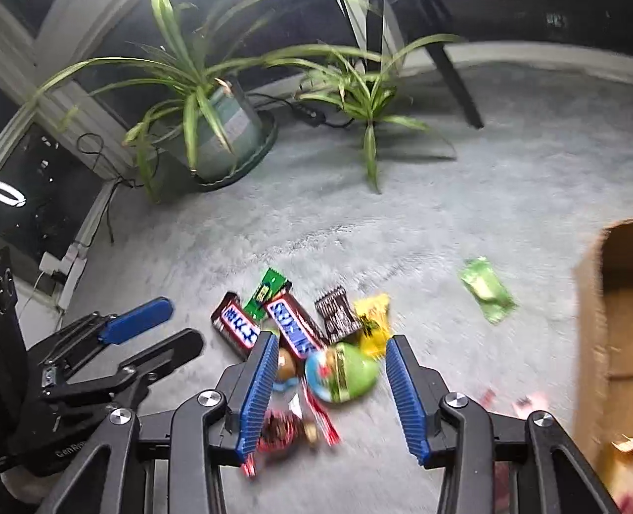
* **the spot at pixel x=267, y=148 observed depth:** 40cm.
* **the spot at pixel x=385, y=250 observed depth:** 25cm.
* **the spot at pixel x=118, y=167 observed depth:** 69cm.
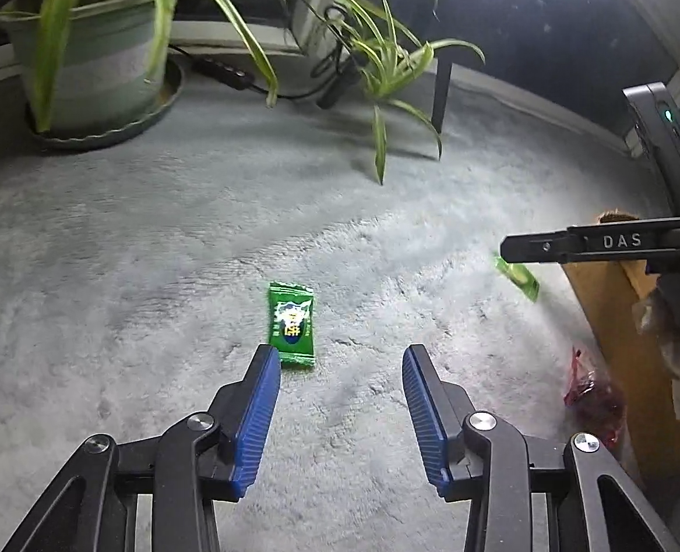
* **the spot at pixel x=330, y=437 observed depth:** 17cm.
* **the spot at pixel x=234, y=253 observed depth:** 21cm.
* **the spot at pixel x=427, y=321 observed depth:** 22cm.
